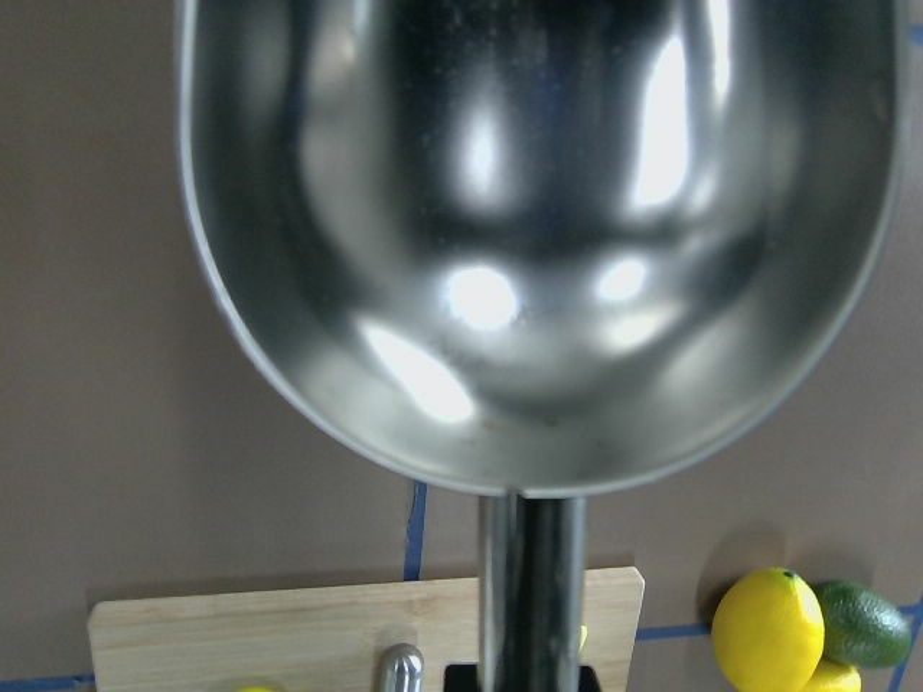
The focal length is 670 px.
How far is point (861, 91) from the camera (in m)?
0.147
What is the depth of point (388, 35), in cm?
15.3
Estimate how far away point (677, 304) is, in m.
0.152
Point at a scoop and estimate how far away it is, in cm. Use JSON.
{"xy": [537, 245], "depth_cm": 15.5}
